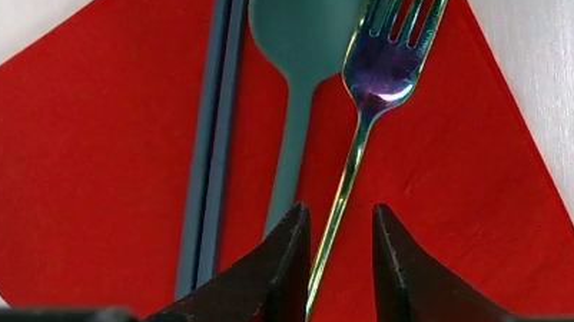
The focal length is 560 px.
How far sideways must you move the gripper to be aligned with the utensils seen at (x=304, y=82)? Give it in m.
About 0.01 m left.
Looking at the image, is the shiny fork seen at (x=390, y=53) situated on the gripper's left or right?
Right, no doubt.
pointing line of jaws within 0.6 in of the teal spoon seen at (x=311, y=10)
Nope
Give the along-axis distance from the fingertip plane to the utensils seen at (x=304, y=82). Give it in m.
Around 0.05 m forward.
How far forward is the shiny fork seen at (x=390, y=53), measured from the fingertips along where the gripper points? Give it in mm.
49 mm in the pointing direction.
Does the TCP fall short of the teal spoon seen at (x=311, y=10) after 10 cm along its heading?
Nope
